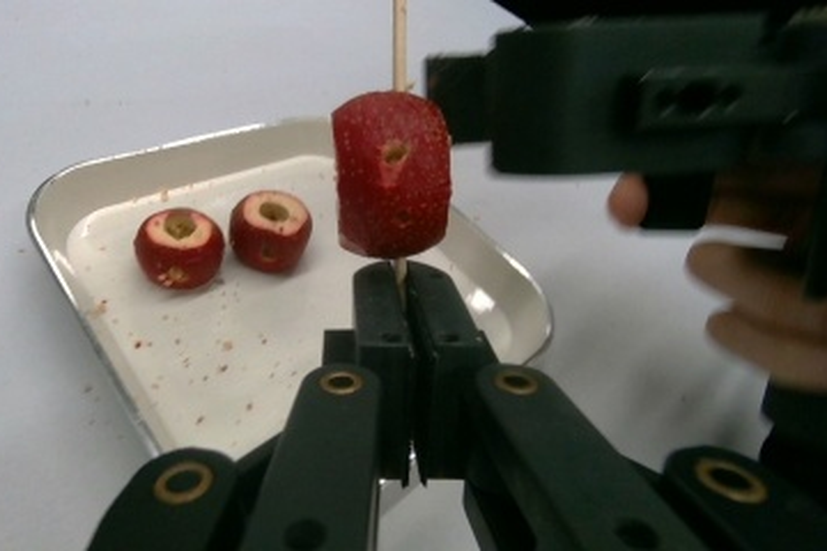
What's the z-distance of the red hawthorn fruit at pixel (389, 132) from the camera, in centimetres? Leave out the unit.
8.0

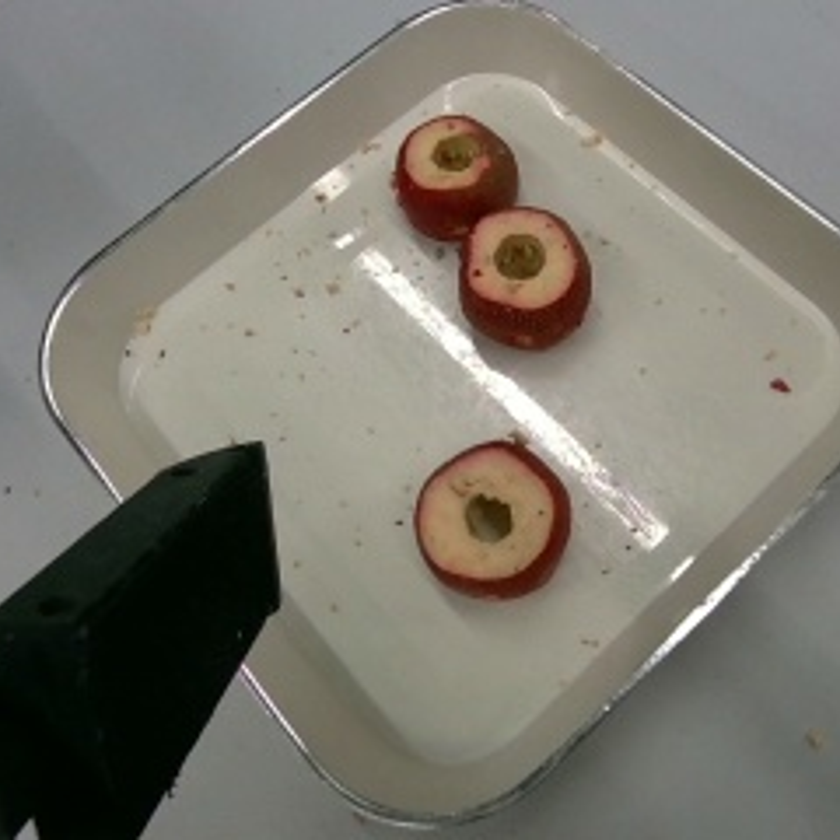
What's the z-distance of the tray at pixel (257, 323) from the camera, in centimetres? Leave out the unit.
18.4

